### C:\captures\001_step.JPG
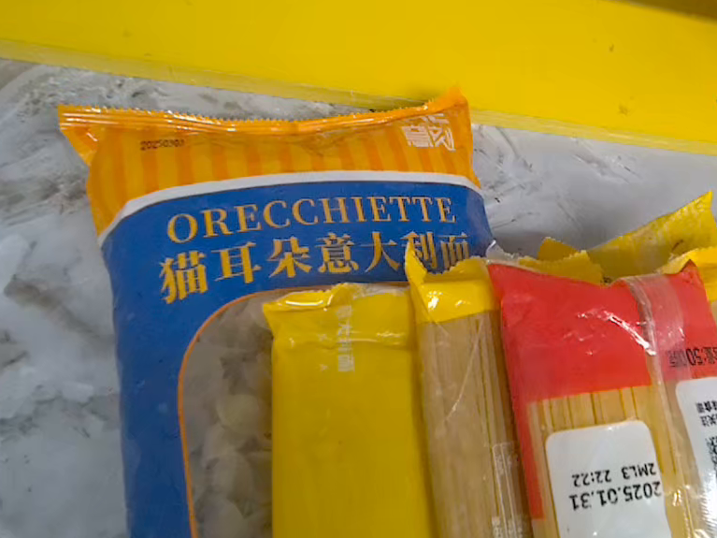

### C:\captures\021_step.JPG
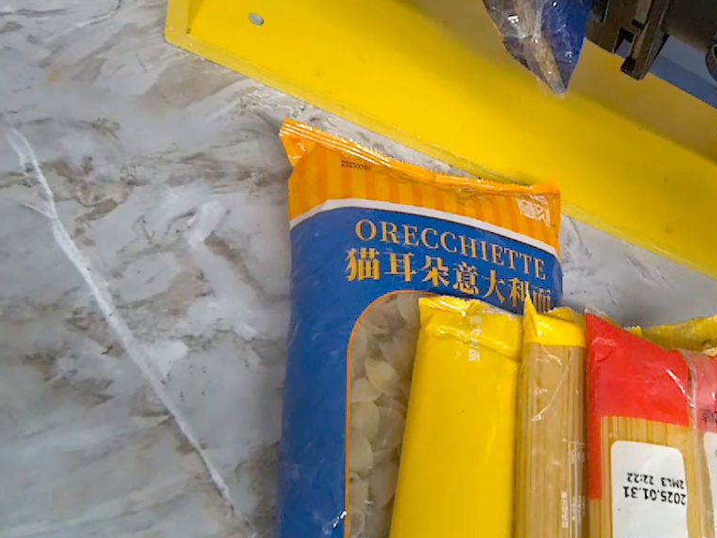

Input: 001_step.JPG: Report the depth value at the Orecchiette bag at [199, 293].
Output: 0.241 m
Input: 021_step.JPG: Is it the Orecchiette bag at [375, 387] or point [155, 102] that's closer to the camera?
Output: The Orecchiette bag at [375, 387]
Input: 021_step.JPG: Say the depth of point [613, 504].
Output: 0.247 m
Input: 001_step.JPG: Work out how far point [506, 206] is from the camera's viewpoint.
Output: 0.349 m
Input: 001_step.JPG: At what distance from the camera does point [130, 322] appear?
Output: 0.249 m
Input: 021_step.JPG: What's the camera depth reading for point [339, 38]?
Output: 0.441 m
